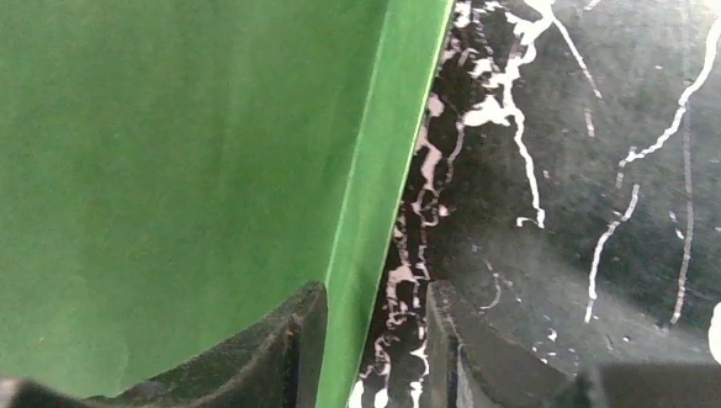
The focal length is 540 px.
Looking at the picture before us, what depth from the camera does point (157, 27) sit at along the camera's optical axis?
130mm

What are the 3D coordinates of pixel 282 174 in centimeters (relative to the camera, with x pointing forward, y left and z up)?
(17.0, 2.4, 0.9)

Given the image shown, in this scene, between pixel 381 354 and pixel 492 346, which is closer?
pixel 492 346

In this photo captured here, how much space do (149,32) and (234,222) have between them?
0.191 ft

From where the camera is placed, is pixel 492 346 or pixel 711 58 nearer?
pixel 492 346

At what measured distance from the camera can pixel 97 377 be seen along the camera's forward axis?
149mm

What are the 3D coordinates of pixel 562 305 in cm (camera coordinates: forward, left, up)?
(19.6, -7.7, -3.8)

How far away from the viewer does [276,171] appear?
0.553ft

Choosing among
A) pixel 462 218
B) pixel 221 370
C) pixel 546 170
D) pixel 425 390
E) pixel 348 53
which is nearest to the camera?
pixel 221 370

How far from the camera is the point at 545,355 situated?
20.5 cm

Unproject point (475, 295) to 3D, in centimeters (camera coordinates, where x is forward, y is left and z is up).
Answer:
(22.1, -4.9, -3.9)

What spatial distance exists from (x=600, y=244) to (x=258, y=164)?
4.71 inches

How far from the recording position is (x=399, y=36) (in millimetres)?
169

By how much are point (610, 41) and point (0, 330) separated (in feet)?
0.620

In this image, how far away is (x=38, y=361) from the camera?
138 mm

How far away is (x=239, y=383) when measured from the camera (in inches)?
2.98

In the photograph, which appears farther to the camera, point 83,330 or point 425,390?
point 425,390

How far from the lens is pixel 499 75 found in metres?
0.196

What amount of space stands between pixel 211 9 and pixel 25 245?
0.071 metres

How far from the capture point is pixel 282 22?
0.152 metres

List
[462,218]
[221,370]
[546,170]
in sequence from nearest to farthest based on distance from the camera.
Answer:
[221,370], [546,170], [462,218]

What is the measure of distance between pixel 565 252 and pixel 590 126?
0.152ft
